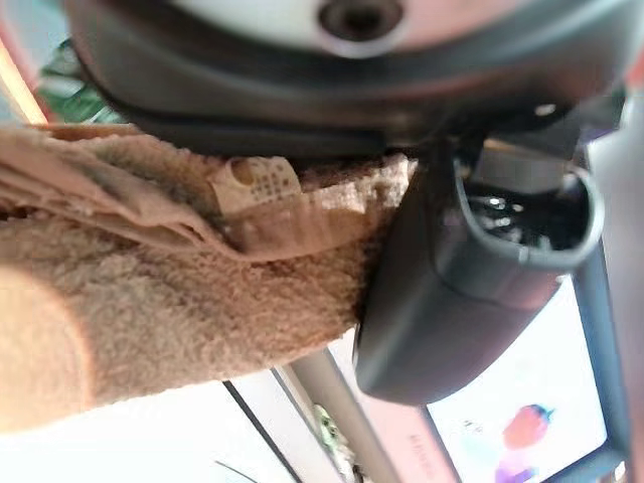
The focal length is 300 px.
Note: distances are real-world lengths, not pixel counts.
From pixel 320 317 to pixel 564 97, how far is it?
0.065 metres

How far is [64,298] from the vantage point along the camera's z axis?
73 millimetres

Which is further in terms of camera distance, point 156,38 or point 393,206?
point 393,206

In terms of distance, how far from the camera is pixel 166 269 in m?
0.078

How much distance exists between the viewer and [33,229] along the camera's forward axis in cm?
7.3

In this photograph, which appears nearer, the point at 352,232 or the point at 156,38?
the point at 156,38

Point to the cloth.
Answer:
[180,302]

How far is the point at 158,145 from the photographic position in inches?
2.88

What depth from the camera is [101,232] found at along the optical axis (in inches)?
2.95

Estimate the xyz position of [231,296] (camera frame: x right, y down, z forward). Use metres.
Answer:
(-0.027, 0.011, 0.080)

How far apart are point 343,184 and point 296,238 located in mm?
17

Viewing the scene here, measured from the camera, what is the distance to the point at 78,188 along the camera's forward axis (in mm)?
73

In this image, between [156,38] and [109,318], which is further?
[109,318]

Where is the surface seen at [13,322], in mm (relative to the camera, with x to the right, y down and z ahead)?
(-77, 16, 72)

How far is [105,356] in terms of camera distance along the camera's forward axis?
7.6 centimetres

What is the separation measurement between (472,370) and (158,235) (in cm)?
7.9

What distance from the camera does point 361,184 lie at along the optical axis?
70 millimetres
